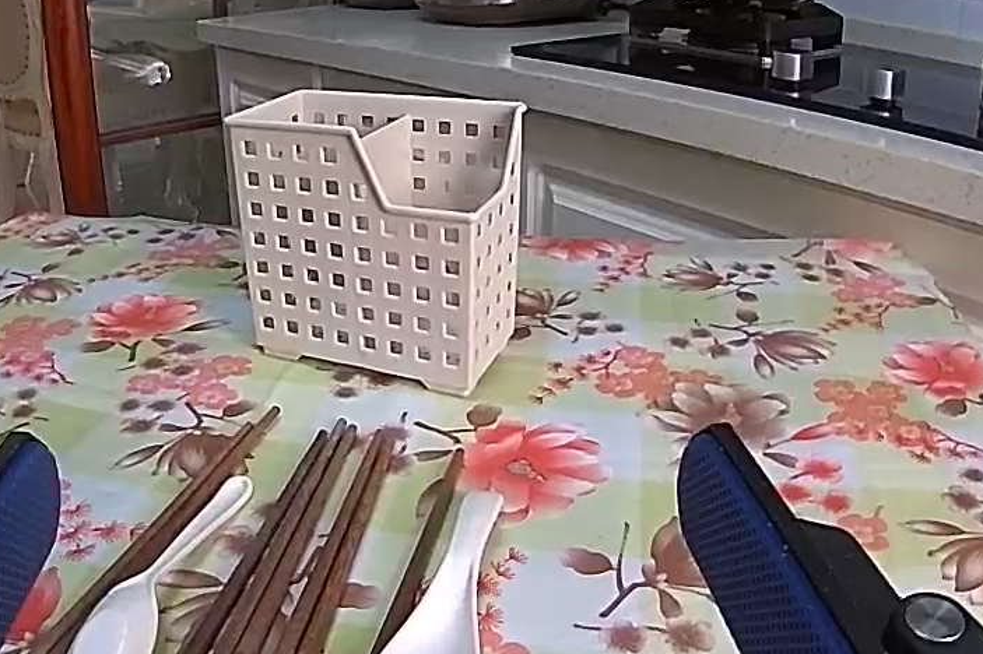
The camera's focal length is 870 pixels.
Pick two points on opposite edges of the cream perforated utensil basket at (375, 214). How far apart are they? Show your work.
True size ~ 16.2 cm
Edges: (362, 366), (375, 94)
Size in the image = sqrt((375 - 362)**2 + (366 - 94)**2) = 272 px
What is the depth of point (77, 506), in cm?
38.0
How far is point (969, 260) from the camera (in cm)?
54.4
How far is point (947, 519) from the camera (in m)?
0.322
